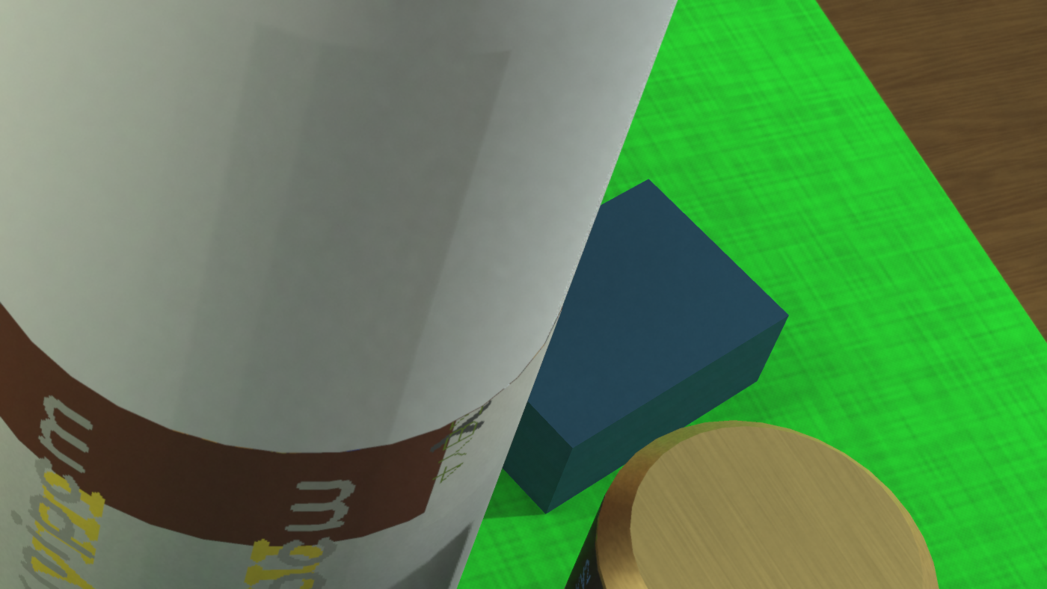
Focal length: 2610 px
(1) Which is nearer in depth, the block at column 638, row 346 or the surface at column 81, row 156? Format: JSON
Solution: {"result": "surface at column 81, row 156"}
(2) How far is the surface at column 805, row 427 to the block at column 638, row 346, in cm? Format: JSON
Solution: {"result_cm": 5.1}
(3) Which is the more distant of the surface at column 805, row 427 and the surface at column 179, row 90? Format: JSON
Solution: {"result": "surface at column 805, row 427"}
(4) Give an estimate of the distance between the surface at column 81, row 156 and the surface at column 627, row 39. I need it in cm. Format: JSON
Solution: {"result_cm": 6.9}
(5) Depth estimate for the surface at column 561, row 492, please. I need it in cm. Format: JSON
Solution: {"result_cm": 54.5}
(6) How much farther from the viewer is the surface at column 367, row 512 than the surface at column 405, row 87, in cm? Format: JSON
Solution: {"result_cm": 7.0}
